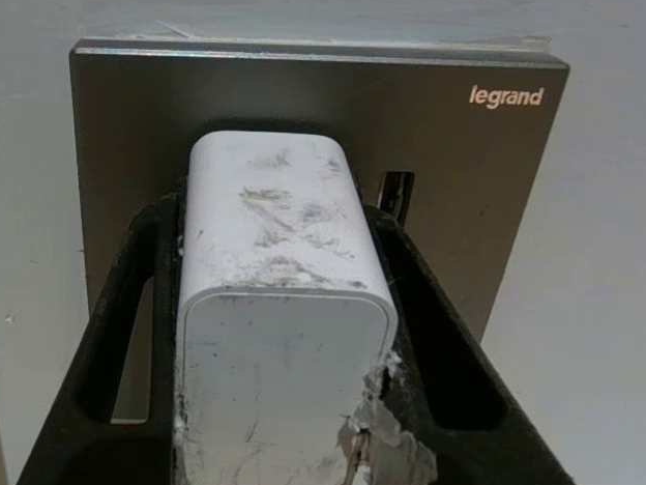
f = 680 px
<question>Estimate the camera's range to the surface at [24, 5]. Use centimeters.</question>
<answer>~11.1 centimeters</answer>
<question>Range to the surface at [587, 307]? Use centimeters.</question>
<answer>~16.2 centimeters</answer>
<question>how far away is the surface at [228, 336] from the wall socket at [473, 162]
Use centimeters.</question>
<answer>~6.3 centimeters</answer>
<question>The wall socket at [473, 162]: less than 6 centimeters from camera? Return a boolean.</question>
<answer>false</answer>
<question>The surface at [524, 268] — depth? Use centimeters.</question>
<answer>~15.4 centimeters</answer>
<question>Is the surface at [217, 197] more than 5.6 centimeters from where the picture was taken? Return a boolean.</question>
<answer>true</answer>
